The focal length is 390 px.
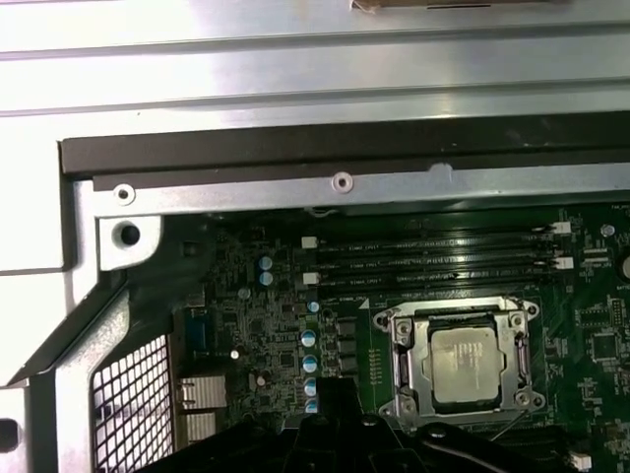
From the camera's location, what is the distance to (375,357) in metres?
0.24

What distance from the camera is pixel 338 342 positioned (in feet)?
0.76

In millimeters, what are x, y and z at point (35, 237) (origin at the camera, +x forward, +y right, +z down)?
(86, -62, -1)

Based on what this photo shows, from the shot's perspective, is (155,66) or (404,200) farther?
(155,66)

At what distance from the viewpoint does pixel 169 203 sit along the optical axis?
8.8 cm

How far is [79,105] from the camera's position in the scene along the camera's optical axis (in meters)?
0.26

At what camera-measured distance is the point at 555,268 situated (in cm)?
22.8

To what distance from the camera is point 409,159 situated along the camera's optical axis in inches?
3.51

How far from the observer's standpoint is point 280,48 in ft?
0.86

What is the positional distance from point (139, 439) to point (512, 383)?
0.20 m

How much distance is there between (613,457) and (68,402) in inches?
11.73

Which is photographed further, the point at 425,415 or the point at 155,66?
the point at 155,66

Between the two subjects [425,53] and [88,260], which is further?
[425,53]

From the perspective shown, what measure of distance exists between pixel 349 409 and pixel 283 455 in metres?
0.03

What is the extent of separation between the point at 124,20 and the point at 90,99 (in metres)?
0.06

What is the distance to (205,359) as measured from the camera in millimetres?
229

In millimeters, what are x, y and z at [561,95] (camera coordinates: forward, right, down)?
(272, 175, -102)
